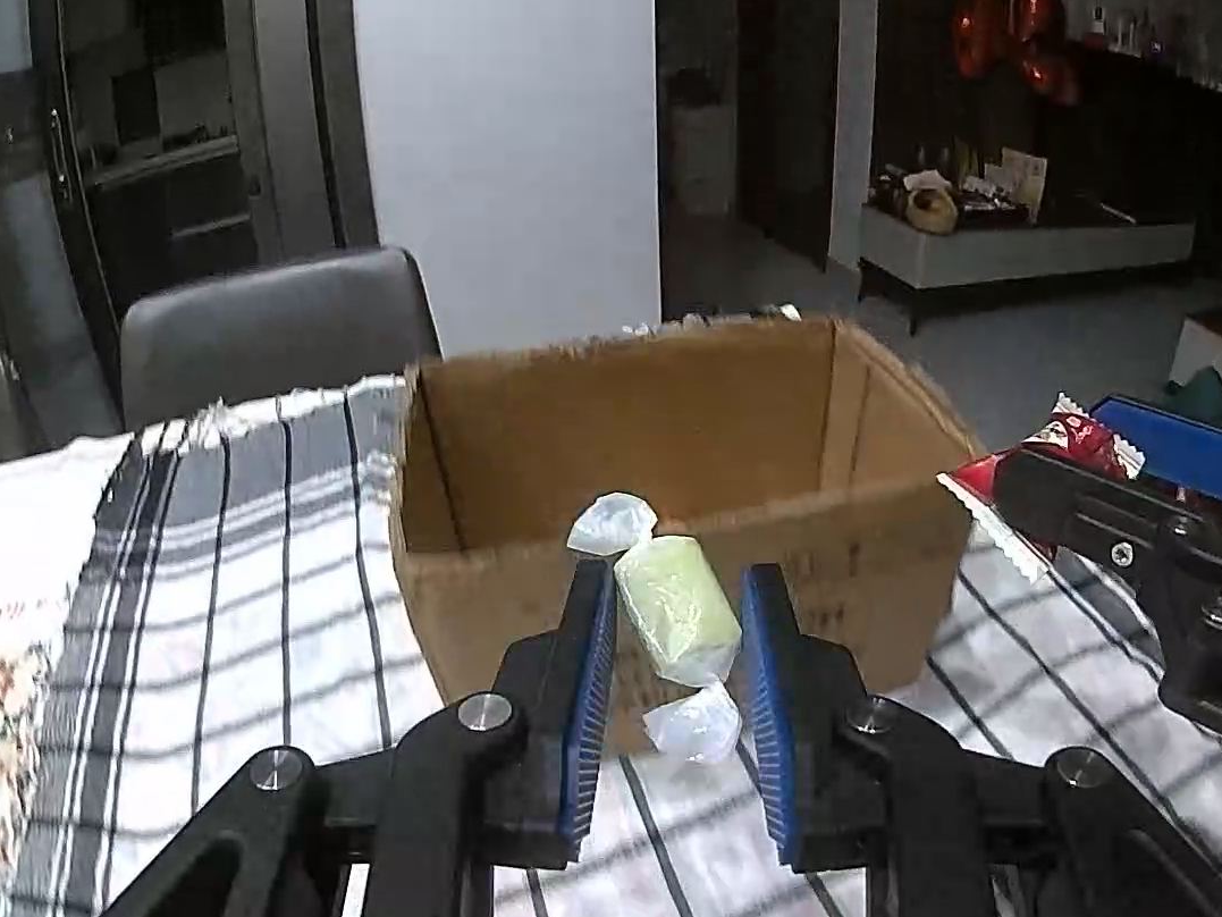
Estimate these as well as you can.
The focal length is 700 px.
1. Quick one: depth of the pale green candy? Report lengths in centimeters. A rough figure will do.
Approximately 12 centimetres.
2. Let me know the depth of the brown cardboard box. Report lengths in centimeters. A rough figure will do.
Approximately 41 centimetres.
